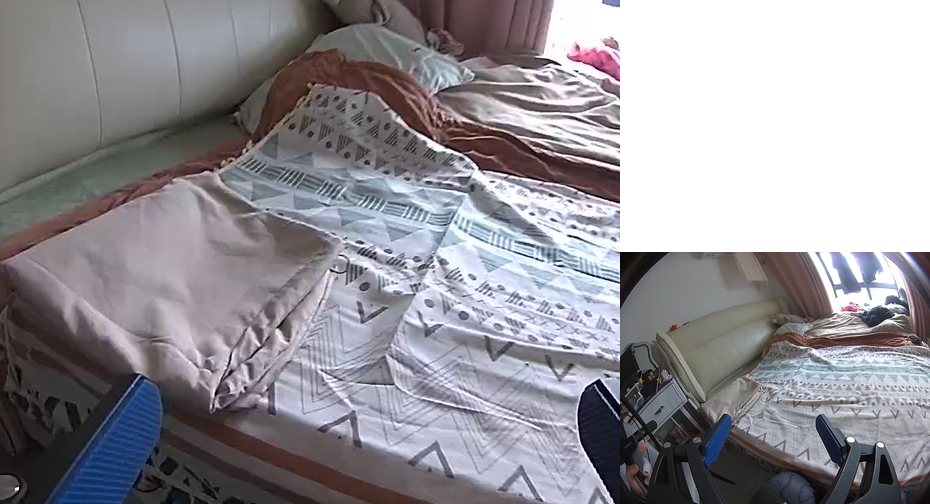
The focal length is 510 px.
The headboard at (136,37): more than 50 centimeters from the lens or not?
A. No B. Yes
B.
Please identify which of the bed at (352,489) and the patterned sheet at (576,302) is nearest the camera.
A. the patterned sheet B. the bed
B.
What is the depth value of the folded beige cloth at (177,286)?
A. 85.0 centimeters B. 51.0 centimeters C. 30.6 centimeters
B.
